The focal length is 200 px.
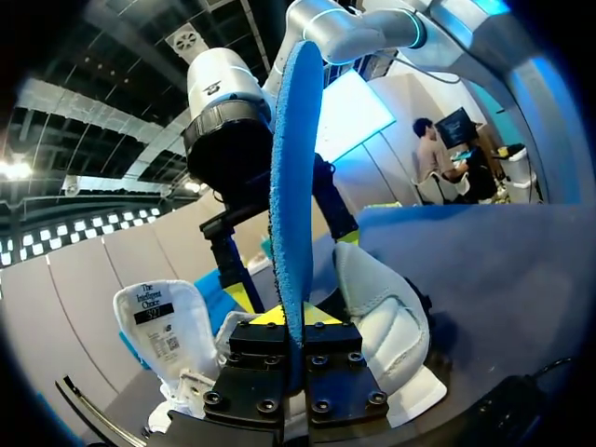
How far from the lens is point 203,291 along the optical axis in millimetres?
498

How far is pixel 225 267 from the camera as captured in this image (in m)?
0.166

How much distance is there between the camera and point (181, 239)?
2.316m

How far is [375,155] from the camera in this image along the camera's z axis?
5.955 ft

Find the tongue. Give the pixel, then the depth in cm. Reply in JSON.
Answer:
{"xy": [156, 322], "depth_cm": 10.8}

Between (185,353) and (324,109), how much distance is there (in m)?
1.989

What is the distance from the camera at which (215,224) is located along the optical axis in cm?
17.4

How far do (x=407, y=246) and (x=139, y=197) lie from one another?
22.604 ft

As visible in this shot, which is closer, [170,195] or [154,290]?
[154,290]

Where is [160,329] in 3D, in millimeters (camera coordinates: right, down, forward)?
(-103, 77, 108)

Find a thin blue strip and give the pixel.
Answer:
[293,169]

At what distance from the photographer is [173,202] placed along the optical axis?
5.878 meters

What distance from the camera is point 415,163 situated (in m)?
1.710

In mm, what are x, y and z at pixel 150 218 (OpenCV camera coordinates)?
(-4643, -313, 5016)

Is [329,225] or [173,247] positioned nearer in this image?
[329,225]

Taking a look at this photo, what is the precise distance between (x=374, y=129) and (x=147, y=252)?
2.803 metres

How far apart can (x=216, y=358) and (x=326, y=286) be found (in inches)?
11.14

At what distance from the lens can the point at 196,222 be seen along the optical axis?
2.513m
